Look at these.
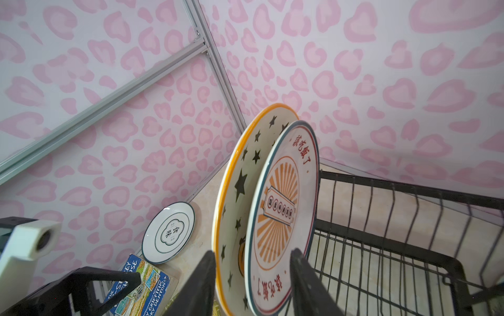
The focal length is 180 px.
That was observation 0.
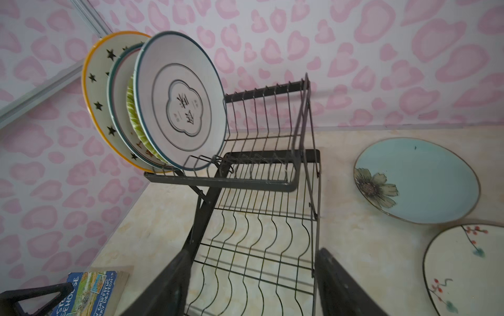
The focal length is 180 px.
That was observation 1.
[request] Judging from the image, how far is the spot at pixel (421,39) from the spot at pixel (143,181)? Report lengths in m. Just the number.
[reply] 0.976
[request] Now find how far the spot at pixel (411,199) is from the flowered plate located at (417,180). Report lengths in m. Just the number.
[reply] 0.050
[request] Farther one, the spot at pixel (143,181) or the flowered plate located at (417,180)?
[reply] spot at pixel (143,181)
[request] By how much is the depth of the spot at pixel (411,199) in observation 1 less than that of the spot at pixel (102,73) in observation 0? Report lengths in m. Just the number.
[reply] 0.109
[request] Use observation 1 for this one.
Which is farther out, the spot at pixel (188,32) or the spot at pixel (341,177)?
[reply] spot at pixel (188,32)
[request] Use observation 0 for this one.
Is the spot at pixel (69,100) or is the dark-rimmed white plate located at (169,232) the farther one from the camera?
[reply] dark-rimmed white plate located at (169,232)
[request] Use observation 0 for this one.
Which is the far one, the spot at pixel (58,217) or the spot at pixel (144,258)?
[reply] spot at pixel (144,258)
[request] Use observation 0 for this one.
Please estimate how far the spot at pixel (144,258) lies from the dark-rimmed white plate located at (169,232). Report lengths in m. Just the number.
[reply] 0.101
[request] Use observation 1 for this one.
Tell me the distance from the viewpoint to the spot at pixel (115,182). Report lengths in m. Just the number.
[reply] 0.689
